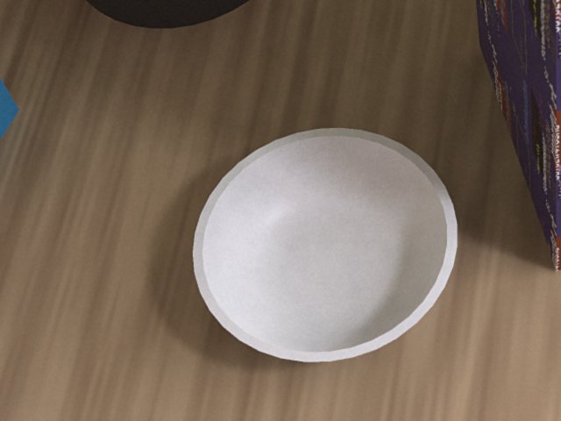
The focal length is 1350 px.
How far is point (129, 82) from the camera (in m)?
0.475
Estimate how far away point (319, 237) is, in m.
0.425
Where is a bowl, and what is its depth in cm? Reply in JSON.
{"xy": [325, 245], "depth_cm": 42.3}
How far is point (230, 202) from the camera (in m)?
0.420
